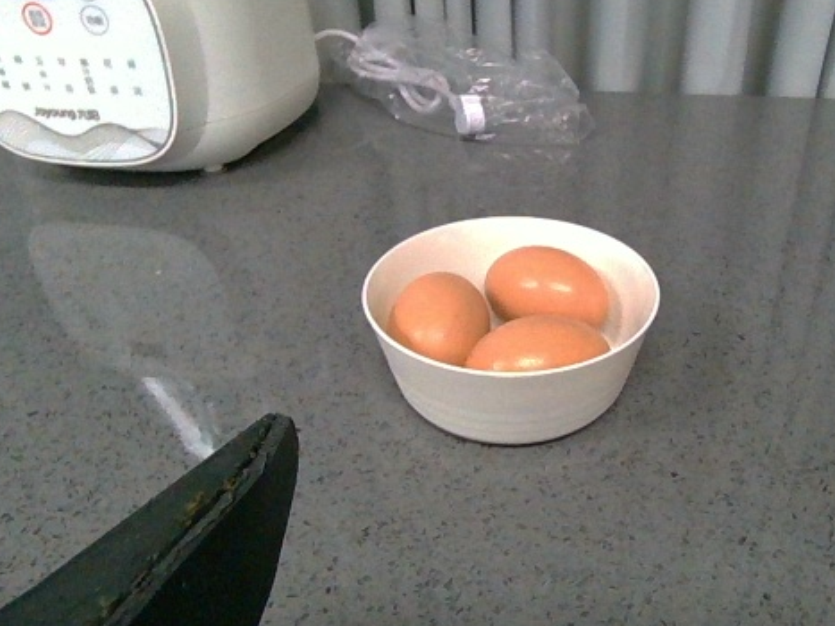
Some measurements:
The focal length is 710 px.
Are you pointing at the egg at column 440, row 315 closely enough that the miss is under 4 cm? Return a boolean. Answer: False
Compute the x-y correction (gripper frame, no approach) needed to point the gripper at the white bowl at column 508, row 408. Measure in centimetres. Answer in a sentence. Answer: In the gripper's frame, pointing the fingers straight at the white bowl at column 508, row 408 calls for a shift of 1.1 cm to the left and 9.6 cm down.
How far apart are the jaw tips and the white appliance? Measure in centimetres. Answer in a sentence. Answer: The gap from the gripper tips to the white appliance is around 42.8 cm.
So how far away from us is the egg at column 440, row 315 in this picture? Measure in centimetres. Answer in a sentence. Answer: Measured from the camera, the egg at column 440, row 315 is 28.2 cm away.
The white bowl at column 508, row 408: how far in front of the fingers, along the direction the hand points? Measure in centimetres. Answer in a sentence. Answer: Along where the gripper points, the separation between its tips and the white bowl is 11.9 cm.
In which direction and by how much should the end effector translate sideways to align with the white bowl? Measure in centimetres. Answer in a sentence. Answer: Measured sideways from the fingers, the position of the white bowl is 1.1 cm to the left.
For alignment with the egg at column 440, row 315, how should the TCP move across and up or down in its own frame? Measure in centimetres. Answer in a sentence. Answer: The sideways and vertical offset from the gripper's axis to the egg at column 440, row 315 is 3.8 cm to the left and 8.4 cm down.
